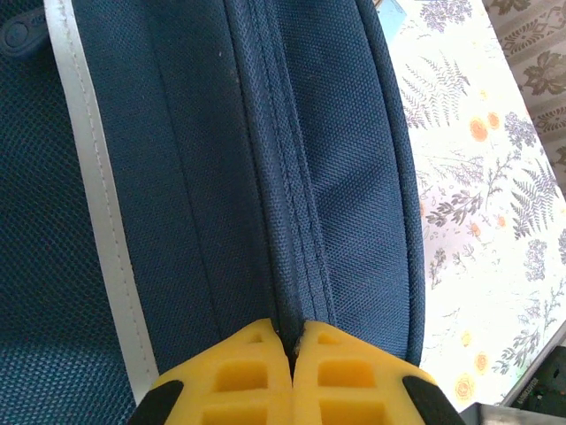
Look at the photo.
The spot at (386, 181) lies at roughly 114 millimeters from the camera.
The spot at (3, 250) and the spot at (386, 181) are 120 millimeters apart.
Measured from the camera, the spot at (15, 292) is 101 millimeters away.
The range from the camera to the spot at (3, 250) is 101 millimeters.
